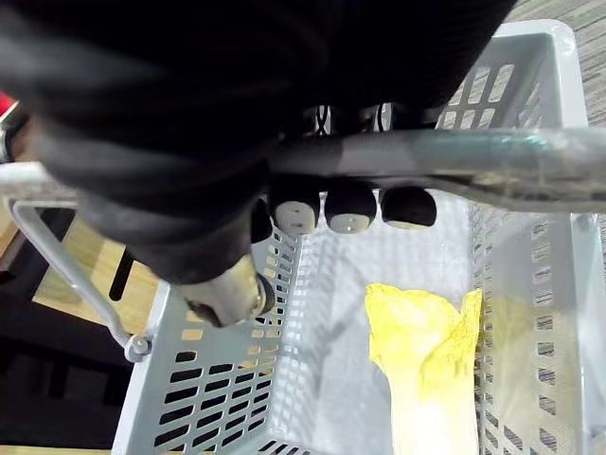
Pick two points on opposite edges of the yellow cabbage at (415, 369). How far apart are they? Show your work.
Real span: about 7.6 cm
Edge pixels: (380, 369), (472, 371)
Span in the image = sqrt((472 - 380)^2 + (371 - 369)^2) = 92 px
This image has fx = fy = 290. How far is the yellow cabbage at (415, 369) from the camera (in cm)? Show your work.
Distance from the camera = focal length * real span / span in the image = 290 * 7.6 / 92 = 24.0 cm
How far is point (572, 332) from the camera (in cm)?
12.1
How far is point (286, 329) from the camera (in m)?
0.35
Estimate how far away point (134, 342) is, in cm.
18.7
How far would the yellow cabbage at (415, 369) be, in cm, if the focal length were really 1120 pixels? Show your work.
Distance from the camera = focal length * real span / span in the image = 1120 * 7.6 / 92 = 92.5 cm
